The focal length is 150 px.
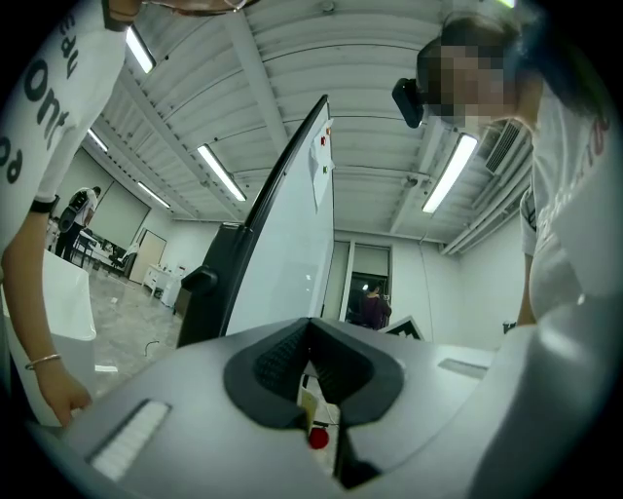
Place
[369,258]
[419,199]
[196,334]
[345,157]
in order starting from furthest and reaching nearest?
[369,258]
[419,199]
[345,157]
[196,334]

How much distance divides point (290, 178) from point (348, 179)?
6.049 ft

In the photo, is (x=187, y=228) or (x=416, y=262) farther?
(x=187, y=228)

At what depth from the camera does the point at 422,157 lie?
44.32 inches

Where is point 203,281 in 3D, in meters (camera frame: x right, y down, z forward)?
(-0.075, 0.023, 0.088)

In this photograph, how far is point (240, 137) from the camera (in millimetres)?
1445

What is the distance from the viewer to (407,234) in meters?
2.475

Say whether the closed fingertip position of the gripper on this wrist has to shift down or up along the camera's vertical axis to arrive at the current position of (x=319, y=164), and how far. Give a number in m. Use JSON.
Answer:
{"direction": "up", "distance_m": 0.266}

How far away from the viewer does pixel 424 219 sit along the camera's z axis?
81.47 inches

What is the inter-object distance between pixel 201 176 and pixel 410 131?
2.927m

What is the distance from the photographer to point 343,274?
2.563 metres

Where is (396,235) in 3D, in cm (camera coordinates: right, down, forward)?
(156.5, -24.4, 247.5)

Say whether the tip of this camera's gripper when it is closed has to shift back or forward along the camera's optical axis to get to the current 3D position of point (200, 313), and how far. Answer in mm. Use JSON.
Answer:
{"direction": "back", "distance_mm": 19}

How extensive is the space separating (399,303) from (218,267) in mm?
2662

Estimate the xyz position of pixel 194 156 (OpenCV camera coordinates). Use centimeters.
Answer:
(-180.4, -142.2, 168.1)

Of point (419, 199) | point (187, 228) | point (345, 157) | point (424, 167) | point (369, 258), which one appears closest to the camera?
point (424, 167)

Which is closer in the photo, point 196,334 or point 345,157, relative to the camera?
point 196,334

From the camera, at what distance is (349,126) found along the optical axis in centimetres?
117.7

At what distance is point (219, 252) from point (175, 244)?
16.274 ft

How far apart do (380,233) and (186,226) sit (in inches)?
199.10

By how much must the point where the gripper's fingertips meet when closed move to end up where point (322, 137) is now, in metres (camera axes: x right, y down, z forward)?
(0.020, -0.333, 0.208)

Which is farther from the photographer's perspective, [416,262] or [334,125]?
[416,262]

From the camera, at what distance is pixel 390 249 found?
2.574m

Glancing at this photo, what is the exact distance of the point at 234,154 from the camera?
1.681m

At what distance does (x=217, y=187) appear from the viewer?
2339mm

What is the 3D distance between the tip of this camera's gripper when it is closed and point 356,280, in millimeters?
2575

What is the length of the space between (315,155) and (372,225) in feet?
8.320
